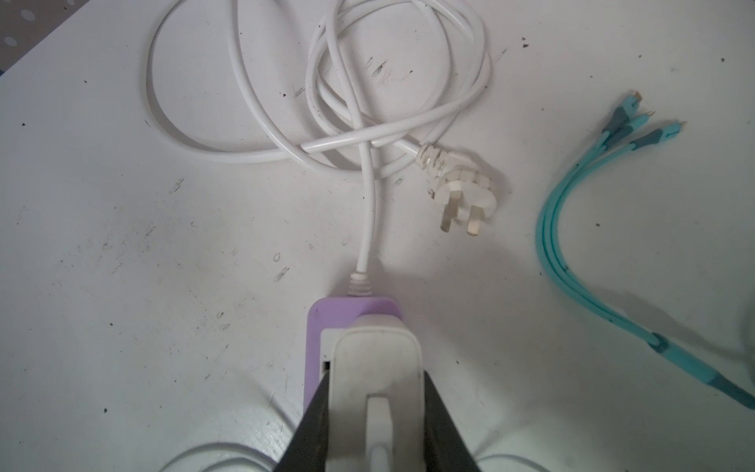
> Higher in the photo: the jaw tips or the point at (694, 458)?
the jaw tips
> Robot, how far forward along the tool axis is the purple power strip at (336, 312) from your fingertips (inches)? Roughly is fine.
2 inches
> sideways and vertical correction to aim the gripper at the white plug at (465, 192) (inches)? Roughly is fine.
2 inches to the right and 1 inch up
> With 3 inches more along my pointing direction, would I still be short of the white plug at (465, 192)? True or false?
true
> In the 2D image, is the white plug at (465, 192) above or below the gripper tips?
above
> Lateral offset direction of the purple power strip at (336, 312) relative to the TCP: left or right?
left
